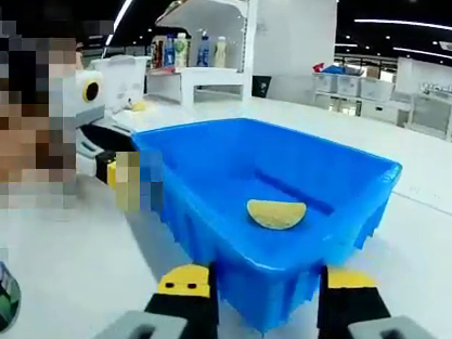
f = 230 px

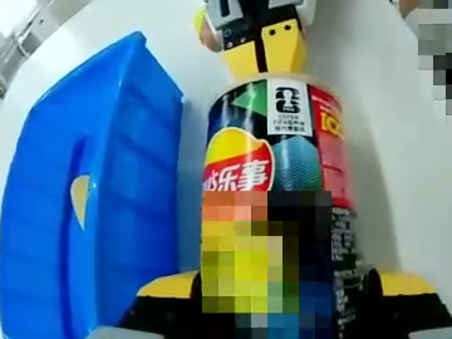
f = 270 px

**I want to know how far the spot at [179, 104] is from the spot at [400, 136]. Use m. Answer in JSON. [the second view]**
{"value_m": 0.17}

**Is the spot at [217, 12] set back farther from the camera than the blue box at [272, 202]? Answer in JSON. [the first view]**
{"value": true}

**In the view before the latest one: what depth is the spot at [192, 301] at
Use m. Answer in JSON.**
{"value_m": 0.08}

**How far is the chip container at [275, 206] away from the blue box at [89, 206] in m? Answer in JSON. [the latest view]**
{"value_m": 0.08}

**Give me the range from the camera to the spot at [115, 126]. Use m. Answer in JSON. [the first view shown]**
{"value_m": 0.28}

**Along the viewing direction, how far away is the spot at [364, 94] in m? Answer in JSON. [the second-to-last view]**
{"value_m": 1.93}

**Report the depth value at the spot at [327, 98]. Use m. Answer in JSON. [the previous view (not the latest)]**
{"value_m": 2.27}

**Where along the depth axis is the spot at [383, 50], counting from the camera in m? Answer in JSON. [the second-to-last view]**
{"value_m": 4.27}

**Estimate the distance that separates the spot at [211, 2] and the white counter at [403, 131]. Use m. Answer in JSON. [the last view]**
{"value_m": 0.16}

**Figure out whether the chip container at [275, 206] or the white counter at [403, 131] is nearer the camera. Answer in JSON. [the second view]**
{"value": "chip container"}

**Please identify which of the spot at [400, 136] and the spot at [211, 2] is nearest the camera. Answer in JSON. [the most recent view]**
{"value": "spot at [400, 136]"}

